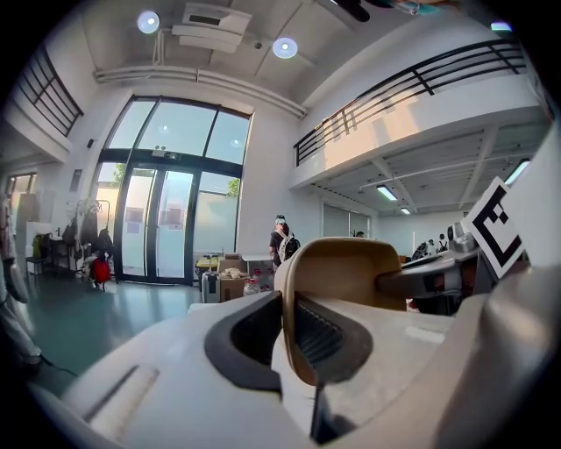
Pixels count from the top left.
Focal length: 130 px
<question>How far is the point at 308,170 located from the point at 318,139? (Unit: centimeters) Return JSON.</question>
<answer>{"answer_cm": 84}</answer>
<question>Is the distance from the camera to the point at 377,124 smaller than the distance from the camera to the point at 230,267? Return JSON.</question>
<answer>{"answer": true}</answer>
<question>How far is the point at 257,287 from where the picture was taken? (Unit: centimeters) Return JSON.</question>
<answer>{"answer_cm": 171}</answer>
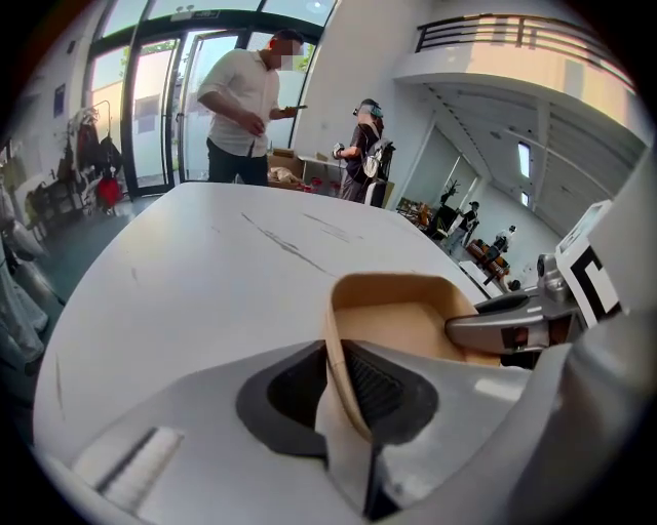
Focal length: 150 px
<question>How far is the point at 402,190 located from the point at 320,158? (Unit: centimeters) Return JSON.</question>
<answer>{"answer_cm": 195}</answer>
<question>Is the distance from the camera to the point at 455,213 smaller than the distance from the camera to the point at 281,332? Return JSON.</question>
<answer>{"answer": false}</answer>
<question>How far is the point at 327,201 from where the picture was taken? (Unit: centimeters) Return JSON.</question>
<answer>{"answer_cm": 39}</answer>
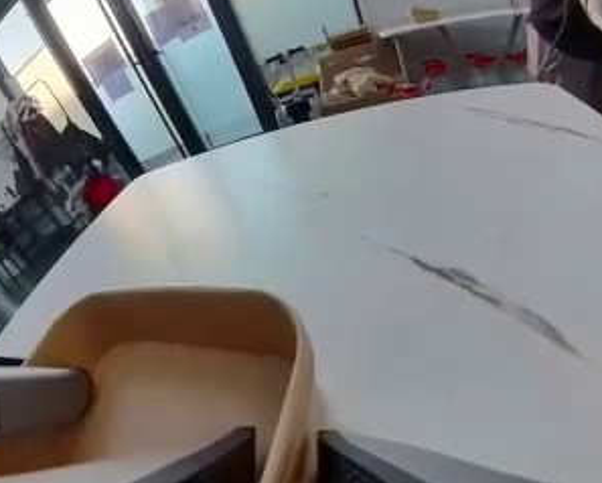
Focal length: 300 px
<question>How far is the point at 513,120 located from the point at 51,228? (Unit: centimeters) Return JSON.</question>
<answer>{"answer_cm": 406}</answer>
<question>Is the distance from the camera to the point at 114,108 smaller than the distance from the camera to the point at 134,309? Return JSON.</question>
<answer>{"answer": false}</answer>
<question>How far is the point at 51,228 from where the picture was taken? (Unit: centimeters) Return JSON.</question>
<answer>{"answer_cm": 294}</answer>
